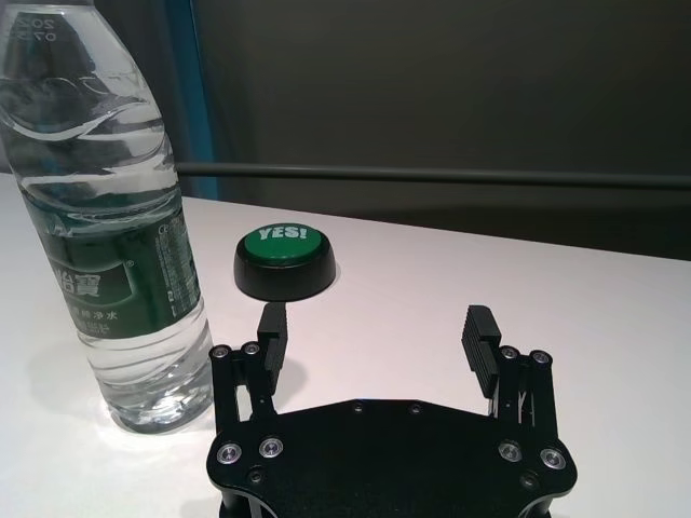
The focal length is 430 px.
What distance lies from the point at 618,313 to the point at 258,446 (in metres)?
0.321

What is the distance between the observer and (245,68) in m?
0.881

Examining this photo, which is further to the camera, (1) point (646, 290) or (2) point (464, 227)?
(2) point (464, 227)

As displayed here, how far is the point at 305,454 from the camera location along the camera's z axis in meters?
0.101

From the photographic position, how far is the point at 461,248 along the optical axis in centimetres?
41.4

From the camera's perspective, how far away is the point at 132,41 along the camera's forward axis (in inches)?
36.06

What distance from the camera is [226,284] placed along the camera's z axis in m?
0.363

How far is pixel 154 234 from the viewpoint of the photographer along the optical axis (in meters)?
0.187

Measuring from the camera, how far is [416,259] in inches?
15.66

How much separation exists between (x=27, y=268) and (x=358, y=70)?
0.682 metres

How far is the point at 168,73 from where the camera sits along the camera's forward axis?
936 millimetres

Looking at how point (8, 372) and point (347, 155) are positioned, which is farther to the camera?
point (347, 155)

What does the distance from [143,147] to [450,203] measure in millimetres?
870

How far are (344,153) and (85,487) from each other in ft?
2.707

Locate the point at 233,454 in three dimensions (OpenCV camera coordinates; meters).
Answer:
(-0.028, 0.046, 0.102)

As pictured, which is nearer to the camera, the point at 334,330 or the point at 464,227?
the point at 334,330

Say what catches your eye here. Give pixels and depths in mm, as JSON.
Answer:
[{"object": "low black round button", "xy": [283, 260], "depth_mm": 333}]

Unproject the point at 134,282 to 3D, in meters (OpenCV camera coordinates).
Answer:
(-0.094, 0.008, 0.187)
